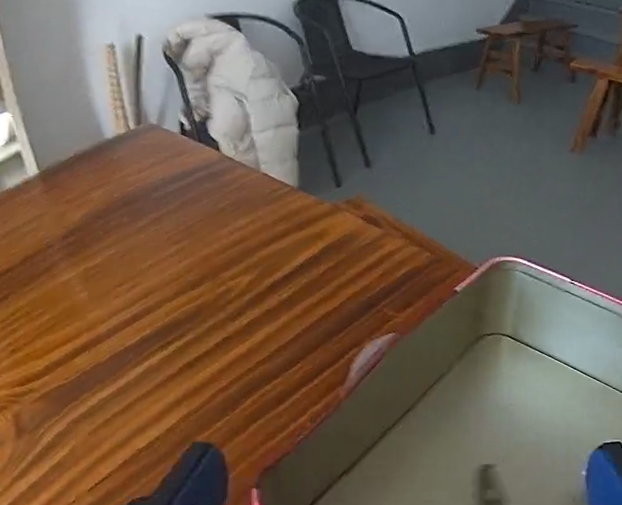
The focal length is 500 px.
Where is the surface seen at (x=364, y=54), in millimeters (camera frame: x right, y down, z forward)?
(242, -1033, 2432)

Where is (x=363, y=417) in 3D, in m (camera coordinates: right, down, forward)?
(0.023, 0.074, 0.214)

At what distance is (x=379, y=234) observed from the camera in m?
0.392

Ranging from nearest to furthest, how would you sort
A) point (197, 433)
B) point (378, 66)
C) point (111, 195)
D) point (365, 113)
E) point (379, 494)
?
point (379, 494) → point (197, 433) → point (111, 195) → point (378, 66) → point (365, 113)

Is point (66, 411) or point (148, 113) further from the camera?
point (148, 113)

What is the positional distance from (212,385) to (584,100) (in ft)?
11.008

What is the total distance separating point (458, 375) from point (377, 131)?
2405mm

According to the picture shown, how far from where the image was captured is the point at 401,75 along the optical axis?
2950 mm

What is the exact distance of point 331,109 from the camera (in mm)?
2593

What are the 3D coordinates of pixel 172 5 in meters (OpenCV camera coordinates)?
(-0.625, -1.052, 1.882)

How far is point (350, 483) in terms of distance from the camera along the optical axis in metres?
0.219

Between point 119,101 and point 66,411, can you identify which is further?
point 119,101

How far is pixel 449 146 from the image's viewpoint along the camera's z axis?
2.330 metres

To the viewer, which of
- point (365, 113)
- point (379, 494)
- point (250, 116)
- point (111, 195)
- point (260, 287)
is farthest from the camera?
point (365, 113)

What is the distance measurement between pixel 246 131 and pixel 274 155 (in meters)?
0.137

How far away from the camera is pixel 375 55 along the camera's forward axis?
7.919ft

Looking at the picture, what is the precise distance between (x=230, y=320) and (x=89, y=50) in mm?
1846

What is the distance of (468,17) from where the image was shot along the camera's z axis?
3.171 meters

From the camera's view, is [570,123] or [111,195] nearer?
[111,195]

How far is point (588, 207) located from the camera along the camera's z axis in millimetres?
1806

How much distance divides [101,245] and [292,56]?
6.931 feet

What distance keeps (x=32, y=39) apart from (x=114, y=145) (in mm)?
1358

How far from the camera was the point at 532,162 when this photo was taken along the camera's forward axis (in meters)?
2.153
